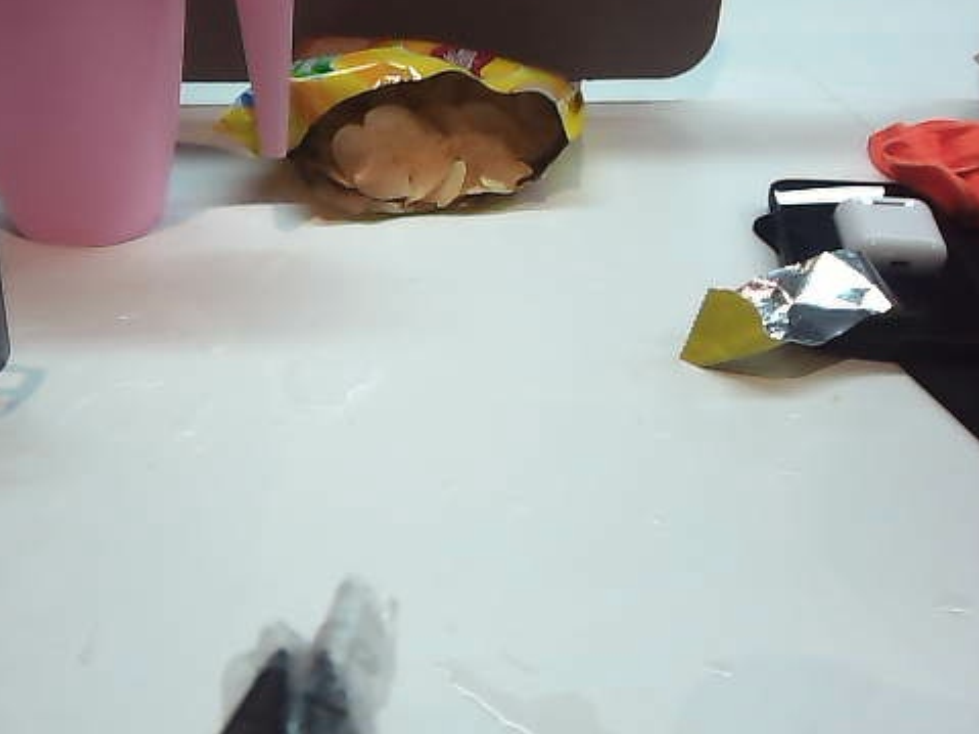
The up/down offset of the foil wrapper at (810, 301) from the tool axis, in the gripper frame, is 0.123m down.
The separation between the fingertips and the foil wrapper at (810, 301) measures 0.356m.
